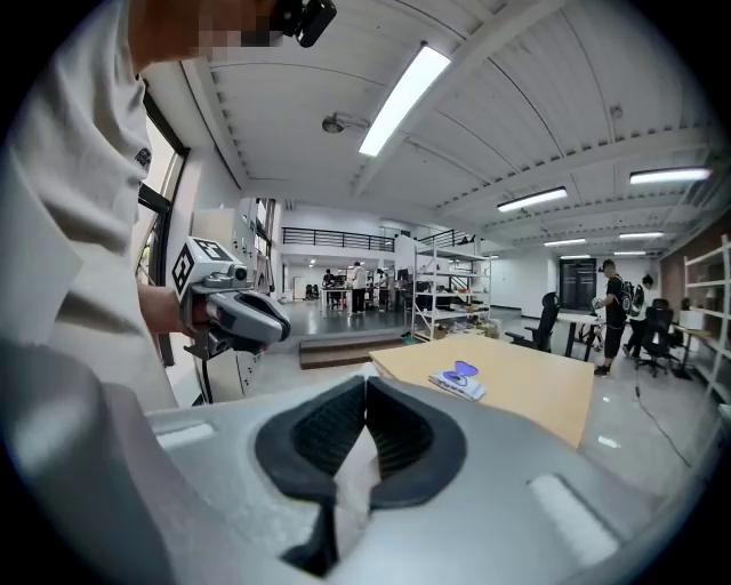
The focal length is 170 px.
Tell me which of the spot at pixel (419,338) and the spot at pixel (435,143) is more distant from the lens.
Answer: the spot at pixel (419,338)
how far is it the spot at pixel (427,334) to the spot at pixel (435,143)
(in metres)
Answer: about 3.23 m
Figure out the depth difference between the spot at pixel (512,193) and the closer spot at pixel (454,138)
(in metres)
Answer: about 0.81 m
